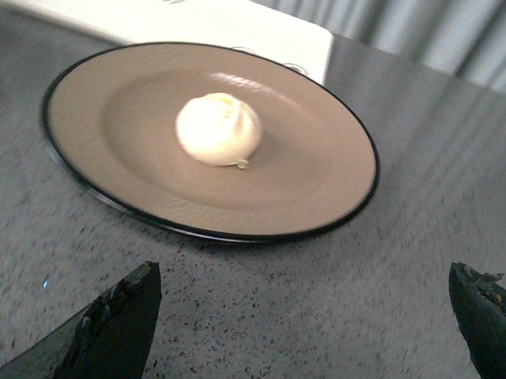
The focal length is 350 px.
How much jaw opening does the bun require?
5.6 cm.

Not the pixel distance, the real one: how far is the bun at (218, 129) from the plate at (119, 111)?
7.5 cm.

